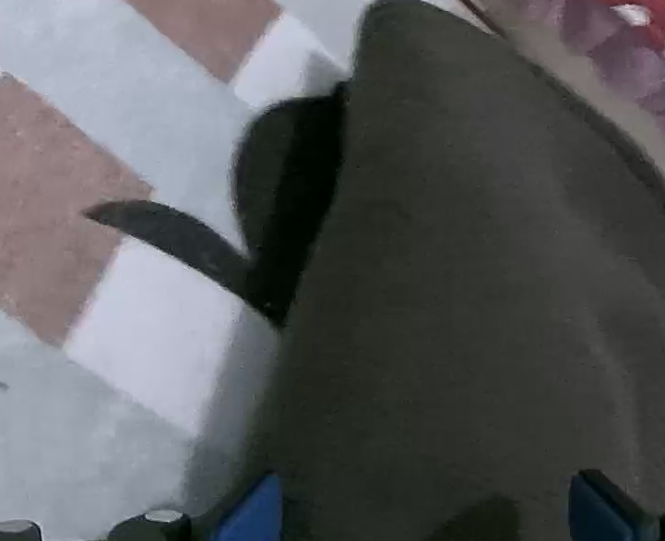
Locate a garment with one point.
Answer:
(468,326)

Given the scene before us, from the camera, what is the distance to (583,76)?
460 millimetres

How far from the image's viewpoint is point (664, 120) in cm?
46.0

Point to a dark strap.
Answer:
[172, 234]

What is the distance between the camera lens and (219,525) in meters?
0.10

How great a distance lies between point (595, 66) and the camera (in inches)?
17.78
